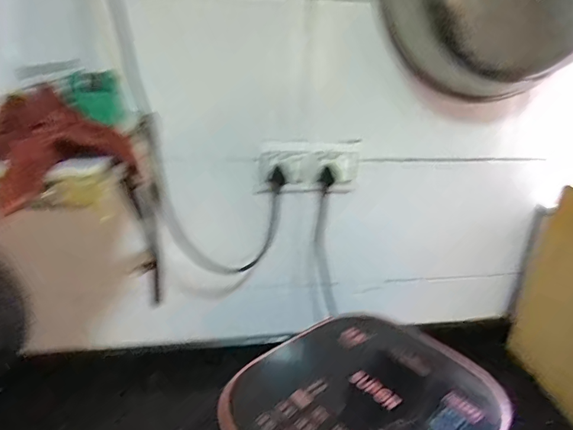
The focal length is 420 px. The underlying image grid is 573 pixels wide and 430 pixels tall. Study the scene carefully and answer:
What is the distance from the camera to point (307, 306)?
785 millimetres

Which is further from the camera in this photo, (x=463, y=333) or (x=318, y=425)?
(x=463, y=333)

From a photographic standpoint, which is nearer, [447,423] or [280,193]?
[447,423]

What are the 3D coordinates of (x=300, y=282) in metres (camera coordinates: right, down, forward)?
(0.025, 0.123, 0.773)

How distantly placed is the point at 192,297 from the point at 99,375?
22.3 centimetres

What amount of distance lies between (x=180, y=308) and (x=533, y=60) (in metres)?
0.685

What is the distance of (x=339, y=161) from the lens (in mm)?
699

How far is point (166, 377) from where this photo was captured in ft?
2.645

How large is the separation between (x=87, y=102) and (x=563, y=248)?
70.2 centimetres

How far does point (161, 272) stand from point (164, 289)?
36mm

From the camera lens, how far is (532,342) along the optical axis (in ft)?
2.372

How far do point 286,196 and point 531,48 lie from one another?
408 mm

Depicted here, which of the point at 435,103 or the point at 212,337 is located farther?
the point at 212,337

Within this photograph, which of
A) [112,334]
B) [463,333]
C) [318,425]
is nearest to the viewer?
[318,425]

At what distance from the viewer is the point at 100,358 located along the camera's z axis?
2.529 ft

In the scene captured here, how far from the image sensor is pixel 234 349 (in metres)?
0.828

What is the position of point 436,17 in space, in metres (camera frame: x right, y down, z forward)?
(0.192, -0.252, 0.541)

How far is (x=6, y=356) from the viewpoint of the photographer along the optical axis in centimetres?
70.3

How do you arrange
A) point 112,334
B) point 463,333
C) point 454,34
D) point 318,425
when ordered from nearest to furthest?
point 318,425, point 454,34, point 112,334, point 463,333

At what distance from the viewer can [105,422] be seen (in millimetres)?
762

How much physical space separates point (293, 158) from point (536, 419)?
1.994ft

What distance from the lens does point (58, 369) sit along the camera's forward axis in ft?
2.439

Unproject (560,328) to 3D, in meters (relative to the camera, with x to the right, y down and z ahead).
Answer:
(0.449, 0.185, 0.693)
